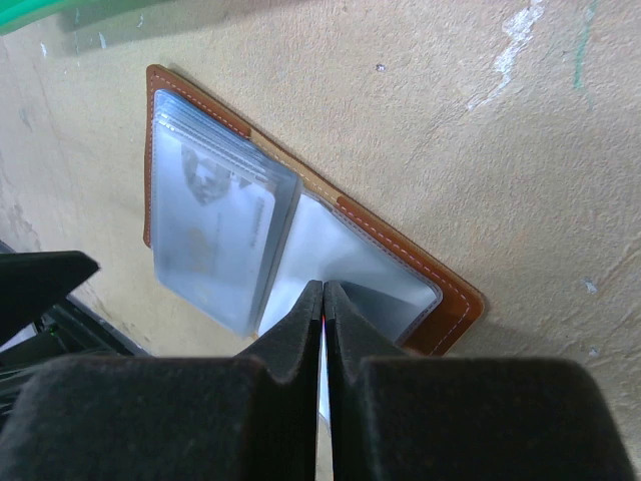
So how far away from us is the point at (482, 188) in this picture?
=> 4.2 inches
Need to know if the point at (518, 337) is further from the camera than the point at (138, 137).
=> no
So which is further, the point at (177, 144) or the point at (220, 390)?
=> the point at (177, 144)
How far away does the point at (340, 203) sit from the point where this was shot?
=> 5.3 inches
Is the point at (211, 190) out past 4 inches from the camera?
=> yes
